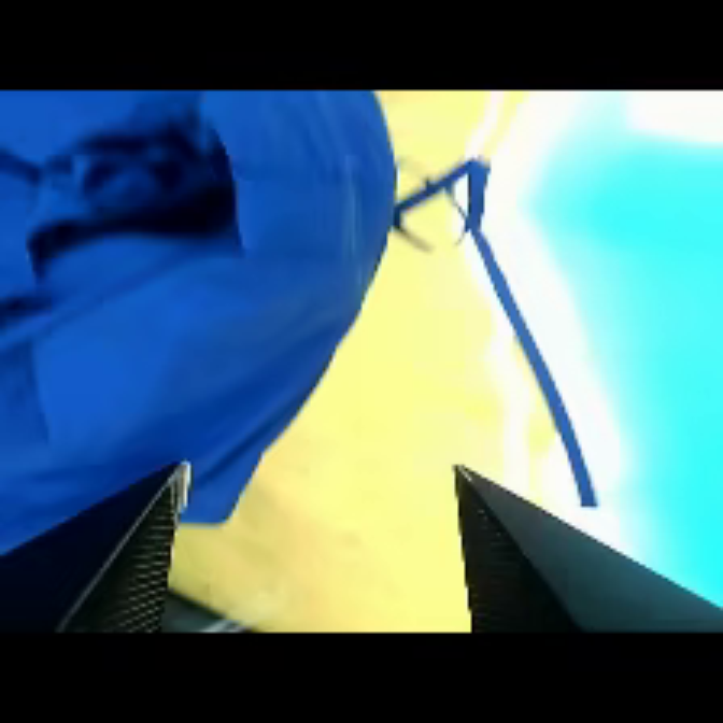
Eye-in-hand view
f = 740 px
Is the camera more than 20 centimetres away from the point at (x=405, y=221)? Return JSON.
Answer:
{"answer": true}
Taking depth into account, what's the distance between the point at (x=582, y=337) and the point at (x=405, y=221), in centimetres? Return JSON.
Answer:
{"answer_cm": 9.5}
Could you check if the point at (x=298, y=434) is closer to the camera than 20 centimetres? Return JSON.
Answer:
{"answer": false}
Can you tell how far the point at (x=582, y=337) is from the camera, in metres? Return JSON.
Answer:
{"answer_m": 0.310}
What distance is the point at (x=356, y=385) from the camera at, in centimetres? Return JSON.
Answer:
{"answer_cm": 35.0}
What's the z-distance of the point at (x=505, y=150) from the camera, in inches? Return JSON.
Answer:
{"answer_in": 12.7}
